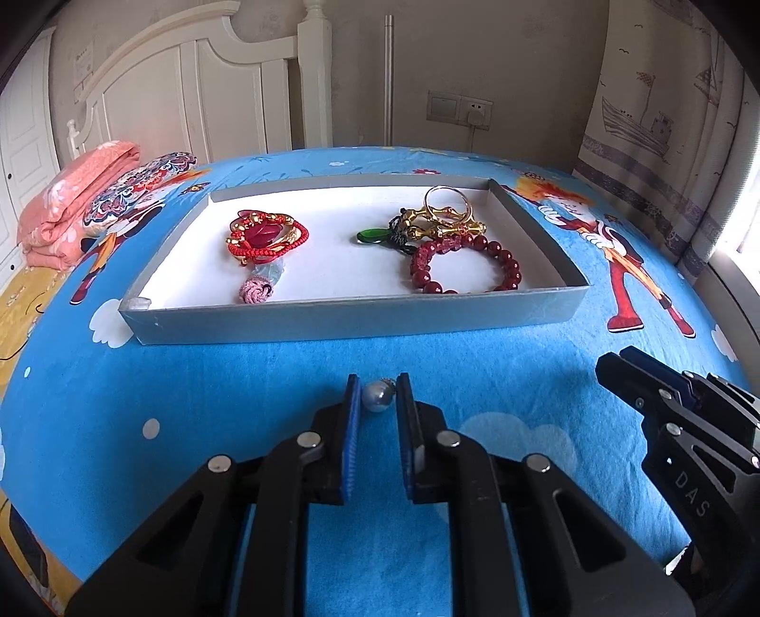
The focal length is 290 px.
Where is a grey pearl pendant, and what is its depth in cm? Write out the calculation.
Location: (377, 398)
Edges: (378, 379), (378, 413)
Apparent size = 413 − 379 = 34 px
Real size ≈ 1.5 cm
Depth = focal length × real size ÷ apparent size = 290 × 1.5 ÷ 34 = 12.8 cm
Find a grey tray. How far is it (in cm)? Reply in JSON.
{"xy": [332, 323], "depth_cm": 14.7}
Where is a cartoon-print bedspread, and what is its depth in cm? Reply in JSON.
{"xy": [237, 389], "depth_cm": 13.5}
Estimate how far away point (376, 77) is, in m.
0.60
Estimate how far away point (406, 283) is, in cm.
19.2
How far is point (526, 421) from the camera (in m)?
0.12
